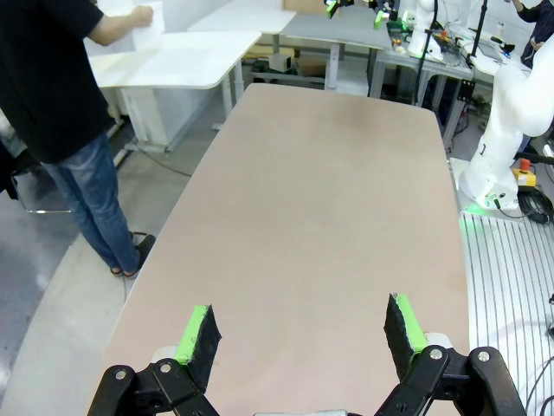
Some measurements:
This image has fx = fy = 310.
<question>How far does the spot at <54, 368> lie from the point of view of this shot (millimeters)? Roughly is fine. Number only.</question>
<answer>1170</answer>
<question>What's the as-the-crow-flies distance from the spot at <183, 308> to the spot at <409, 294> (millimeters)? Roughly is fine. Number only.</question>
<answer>391</answer>
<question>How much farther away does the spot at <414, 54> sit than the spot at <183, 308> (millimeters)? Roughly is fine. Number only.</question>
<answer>1175</answer>
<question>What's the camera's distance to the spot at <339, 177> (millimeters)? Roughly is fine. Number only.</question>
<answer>694</answer>
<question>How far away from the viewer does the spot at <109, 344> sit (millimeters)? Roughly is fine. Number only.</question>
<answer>447</answer>
